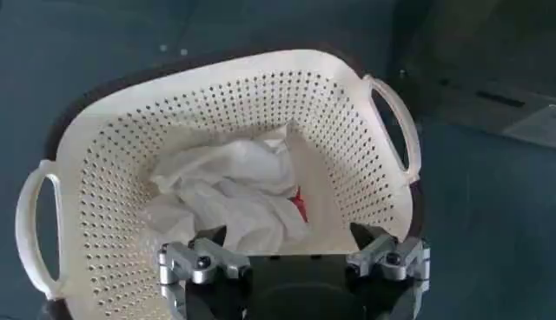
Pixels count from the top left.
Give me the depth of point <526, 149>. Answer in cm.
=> 60.4 centimeters.
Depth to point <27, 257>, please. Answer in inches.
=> 10.3 inches.
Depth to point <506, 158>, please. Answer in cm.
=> 59.6 centimeters.
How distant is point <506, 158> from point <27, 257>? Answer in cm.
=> 78.8 centimeters.
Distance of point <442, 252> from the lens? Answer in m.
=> 0.528 meters.
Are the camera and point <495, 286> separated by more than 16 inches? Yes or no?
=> Yes.
